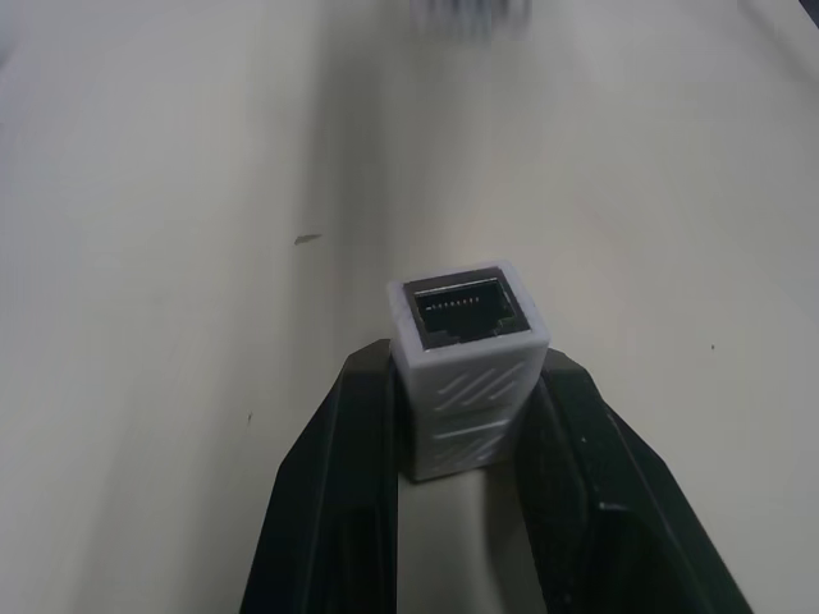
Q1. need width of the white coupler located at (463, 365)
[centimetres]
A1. 2.1 cm.

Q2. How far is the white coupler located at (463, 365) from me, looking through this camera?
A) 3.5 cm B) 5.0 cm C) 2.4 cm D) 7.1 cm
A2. D)

